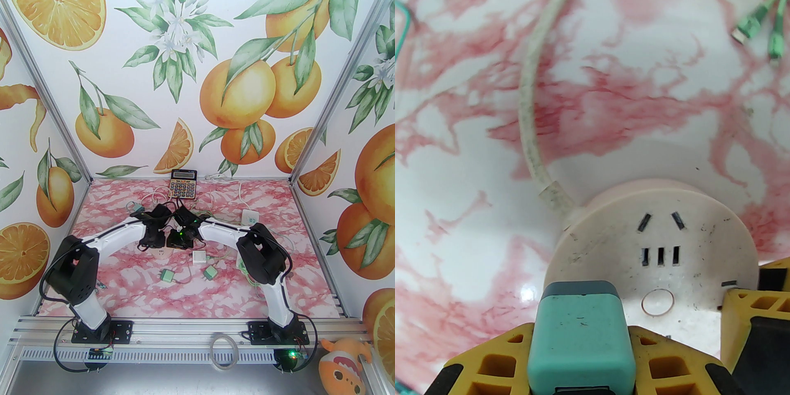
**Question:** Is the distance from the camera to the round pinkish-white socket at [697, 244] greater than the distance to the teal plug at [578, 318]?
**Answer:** Yes

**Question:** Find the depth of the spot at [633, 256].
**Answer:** The spot at [633, 256] sits about 0.11 metres away.

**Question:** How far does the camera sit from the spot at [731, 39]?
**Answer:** 0.11 metres or so.

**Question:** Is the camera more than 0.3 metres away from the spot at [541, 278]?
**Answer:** No

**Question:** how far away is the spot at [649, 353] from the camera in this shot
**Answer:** Maybe 0.07 metres.

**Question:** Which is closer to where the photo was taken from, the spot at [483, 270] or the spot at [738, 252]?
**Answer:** The spot at [738, 252], I think.

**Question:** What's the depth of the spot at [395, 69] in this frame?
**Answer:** It's roughly 0.12 metres from the lens.

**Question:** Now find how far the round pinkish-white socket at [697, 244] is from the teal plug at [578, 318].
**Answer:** Best guess: 0.06 metres.

